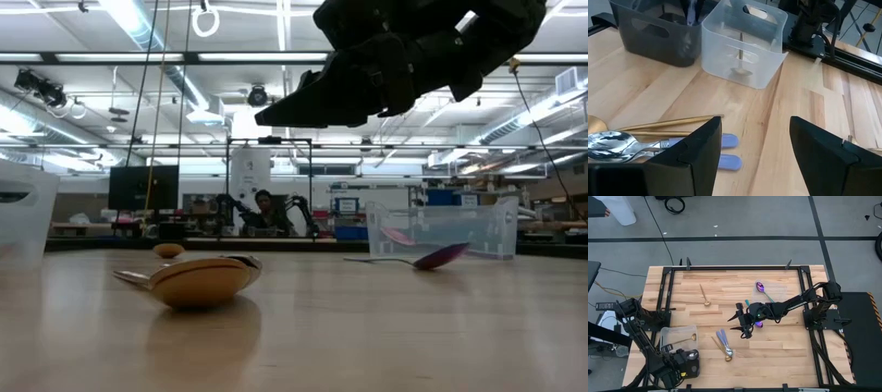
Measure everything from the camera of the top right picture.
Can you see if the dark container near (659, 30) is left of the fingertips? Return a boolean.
true
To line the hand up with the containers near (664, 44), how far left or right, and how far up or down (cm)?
13.2 to the left; 1.7 up
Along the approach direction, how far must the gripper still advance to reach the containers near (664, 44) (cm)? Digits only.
21.6
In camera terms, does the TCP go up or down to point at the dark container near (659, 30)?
up
